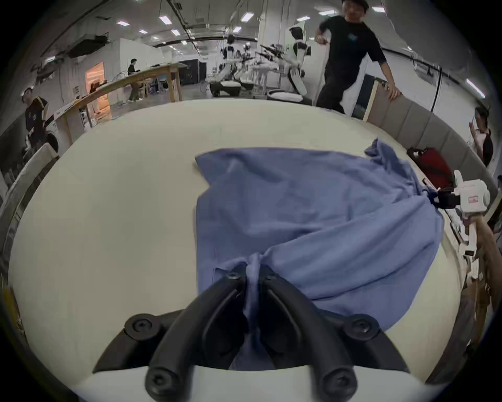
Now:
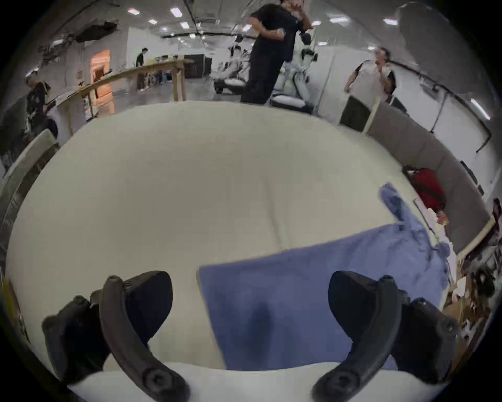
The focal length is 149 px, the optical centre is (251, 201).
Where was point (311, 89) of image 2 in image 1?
[308, 84]
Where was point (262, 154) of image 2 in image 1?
[258, 136]
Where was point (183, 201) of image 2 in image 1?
[172, 181]
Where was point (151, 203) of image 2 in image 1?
[141, 186]
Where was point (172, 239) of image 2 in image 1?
[158, 217]
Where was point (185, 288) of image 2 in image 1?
[167, 269]
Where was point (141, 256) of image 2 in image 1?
[125, 237]
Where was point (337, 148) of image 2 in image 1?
[336, 130]
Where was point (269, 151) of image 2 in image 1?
[265, 133]
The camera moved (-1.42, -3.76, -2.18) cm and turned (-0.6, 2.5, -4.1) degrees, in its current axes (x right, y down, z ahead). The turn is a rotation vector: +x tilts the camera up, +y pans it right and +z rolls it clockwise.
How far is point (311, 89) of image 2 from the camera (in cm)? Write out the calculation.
In image 1: (308, 84)
Lens distortion: too large to triangulate
Estimated depth ≈ 261.3 cm
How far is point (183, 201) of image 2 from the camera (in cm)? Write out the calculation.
In image 1: (172, 181)
Lens distortion: too large to triangulate
Estimated depth ≈ 20.1 cm
